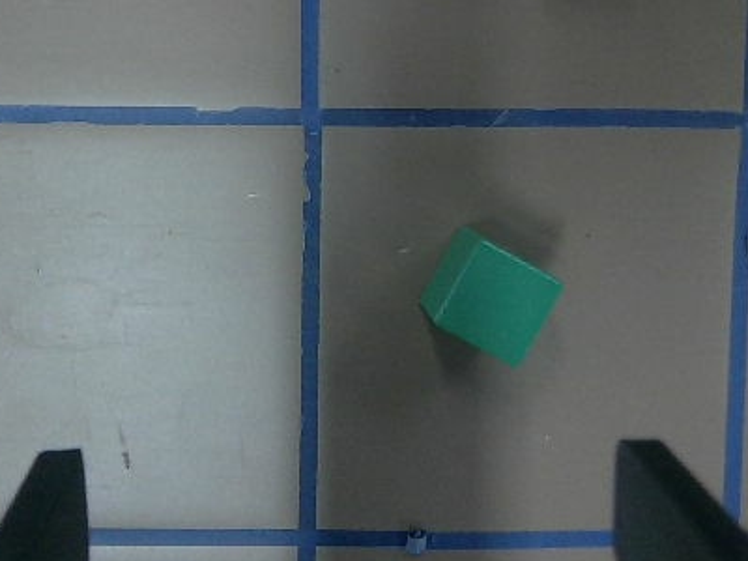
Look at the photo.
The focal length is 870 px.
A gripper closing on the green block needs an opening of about 5.9 cm.
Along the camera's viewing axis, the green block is 42.9 cm out.
